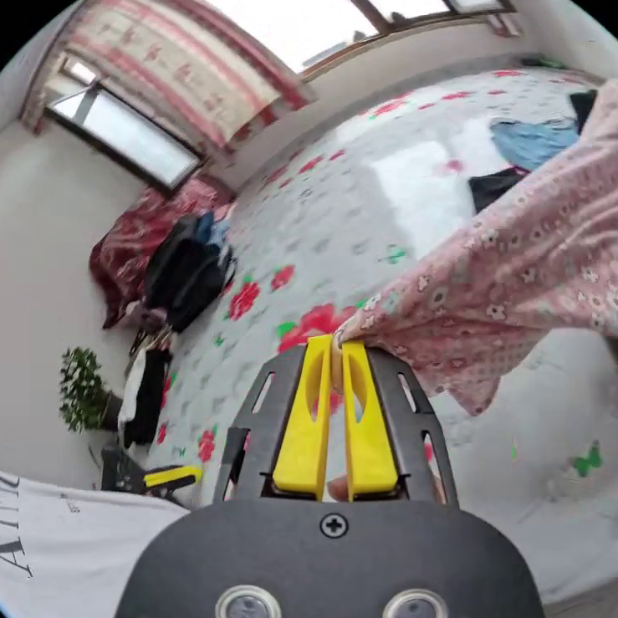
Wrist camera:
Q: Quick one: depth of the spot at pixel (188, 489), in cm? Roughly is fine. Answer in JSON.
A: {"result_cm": 42}
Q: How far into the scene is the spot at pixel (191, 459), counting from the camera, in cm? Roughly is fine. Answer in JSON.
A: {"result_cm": 46}
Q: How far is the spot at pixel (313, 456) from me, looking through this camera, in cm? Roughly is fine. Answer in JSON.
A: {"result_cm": 6}
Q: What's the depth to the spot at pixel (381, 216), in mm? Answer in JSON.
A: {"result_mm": 501}
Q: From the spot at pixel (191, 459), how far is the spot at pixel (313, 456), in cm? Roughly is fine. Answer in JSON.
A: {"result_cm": 59}
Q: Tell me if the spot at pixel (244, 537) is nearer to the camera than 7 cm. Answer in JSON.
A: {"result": true}
